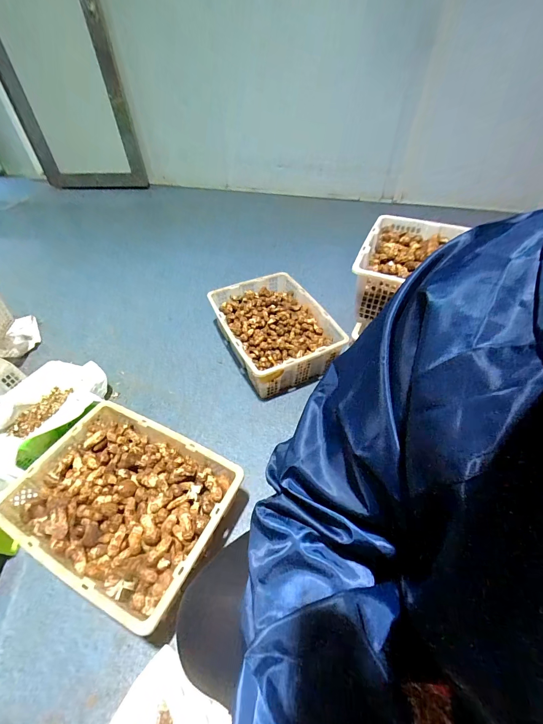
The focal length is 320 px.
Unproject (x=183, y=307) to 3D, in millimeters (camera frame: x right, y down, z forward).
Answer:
(-398, -245, 1458)

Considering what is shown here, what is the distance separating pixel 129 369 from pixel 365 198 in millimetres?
1836

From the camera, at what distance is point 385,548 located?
254 mm

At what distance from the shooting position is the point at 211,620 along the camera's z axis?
32.4 cm

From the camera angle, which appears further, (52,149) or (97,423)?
(52,149)

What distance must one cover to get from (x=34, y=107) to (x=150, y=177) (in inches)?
28.18

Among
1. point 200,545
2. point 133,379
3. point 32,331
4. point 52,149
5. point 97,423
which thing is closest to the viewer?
point 200,545

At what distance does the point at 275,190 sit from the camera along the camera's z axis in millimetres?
2067

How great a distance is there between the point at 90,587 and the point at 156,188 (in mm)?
2326

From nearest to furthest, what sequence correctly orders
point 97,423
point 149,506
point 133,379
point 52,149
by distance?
point 149,506 < point 97,423 < point 133,379 < point 52,149

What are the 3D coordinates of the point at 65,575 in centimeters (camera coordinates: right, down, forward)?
(-39.9, 41.4, 62.3)

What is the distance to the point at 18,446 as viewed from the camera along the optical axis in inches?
34.16

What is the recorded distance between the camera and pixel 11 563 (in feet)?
2.53

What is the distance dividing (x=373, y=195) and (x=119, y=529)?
89.70 inches

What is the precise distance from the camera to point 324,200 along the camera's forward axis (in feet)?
6.72

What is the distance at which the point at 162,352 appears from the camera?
1.26 m

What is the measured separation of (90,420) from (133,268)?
5.020ft

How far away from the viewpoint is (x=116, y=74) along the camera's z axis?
186.6 cm

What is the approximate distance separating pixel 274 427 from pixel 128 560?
1.702 ft

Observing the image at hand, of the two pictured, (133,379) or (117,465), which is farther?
(133,379)

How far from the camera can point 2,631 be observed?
0.68 metres

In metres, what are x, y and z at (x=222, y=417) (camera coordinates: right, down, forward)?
(-0.160, 0.181, 1.049)

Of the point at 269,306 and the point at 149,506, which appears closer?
the point at 149,506
